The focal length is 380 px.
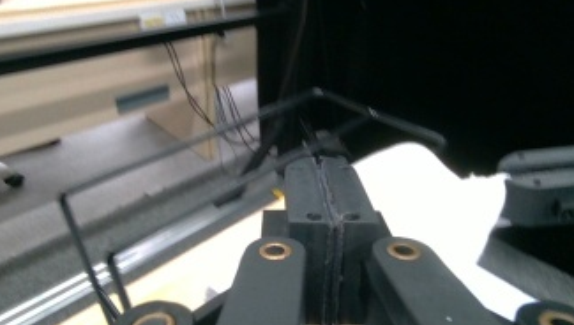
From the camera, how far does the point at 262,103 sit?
58.15 inches

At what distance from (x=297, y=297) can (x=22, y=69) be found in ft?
3.191

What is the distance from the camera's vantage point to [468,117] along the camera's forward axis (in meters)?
1.193

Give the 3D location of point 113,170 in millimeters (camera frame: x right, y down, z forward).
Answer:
(-768, 35, 1677)

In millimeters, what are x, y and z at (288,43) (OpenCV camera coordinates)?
(5, -420, 1359)

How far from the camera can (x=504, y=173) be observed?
0.177 metres

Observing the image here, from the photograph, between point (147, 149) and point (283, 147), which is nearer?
point (283, 147)

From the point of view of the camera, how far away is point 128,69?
1349 millimetres

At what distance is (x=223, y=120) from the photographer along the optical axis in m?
1.782

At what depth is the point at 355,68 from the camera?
4.751 ft

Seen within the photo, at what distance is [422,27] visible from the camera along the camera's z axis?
3.956 feet

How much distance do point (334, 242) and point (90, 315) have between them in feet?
1.499

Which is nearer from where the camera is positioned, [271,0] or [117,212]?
[271,0]

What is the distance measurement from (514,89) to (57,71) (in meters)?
1.357

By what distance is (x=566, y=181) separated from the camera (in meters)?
0.156

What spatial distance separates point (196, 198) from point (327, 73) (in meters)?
0.722

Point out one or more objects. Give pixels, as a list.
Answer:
- towel (424, 195)

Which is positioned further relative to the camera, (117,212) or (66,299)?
(117,212)
